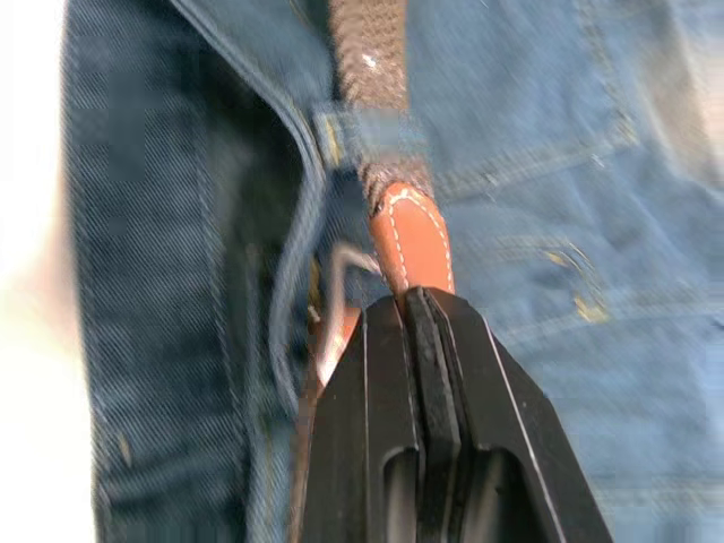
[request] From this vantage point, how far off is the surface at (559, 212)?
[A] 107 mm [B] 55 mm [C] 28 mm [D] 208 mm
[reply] D
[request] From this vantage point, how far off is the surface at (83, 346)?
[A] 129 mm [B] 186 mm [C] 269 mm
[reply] A
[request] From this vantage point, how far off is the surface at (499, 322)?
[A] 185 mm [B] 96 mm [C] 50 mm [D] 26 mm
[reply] A
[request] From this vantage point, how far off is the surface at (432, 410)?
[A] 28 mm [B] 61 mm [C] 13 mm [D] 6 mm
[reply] B
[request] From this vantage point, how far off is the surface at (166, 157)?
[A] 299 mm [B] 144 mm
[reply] B
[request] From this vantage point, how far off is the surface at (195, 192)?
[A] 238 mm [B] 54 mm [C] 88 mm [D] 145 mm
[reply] D
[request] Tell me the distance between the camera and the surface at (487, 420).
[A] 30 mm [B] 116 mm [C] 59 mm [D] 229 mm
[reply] C
